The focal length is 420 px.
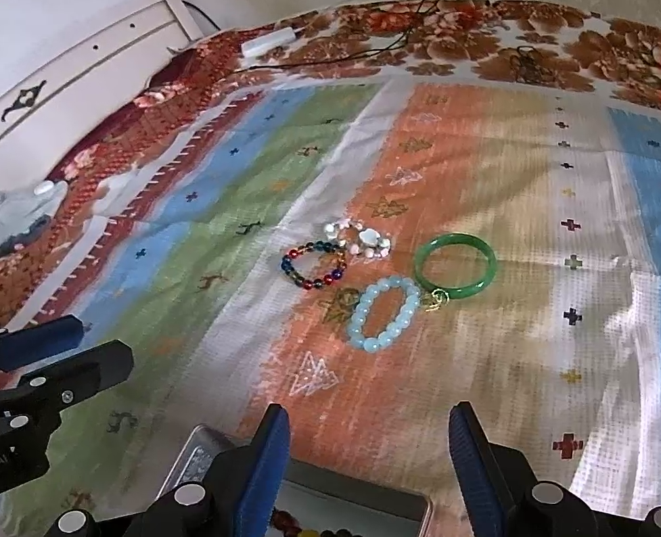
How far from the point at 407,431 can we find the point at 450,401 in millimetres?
36

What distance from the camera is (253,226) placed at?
1.481 feet

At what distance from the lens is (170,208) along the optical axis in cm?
52.8

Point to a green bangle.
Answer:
[456, 268]

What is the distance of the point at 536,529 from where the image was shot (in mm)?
61

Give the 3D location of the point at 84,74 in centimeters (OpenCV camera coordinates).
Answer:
(-64.7, -51.7, 85.8)

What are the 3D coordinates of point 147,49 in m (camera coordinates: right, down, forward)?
(-0.542, -0.643, 1.005)

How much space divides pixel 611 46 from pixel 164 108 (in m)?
0.960

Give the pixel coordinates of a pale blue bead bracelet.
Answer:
[383,315]

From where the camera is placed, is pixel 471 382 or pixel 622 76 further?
pixel 622 76

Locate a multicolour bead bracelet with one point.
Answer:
(314, 264)

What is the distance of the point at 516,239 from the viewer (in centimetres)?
35.3

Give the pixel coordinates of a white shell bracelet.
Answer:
[359,239]

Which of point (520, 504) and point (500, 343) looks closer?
point (520, 504)

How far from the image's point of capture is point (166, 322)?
0.374 meters

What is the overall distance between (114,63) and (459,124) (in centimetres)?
94.0

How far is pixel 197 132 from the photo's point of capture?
0.697 metres

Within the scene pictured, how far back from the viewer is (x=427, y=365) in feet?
0.949

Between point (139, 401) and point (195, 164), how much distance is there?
1.325 feet

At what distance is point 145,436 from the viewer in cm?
28.5

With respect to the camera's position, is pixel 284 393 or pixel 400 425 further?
pixel 284 393
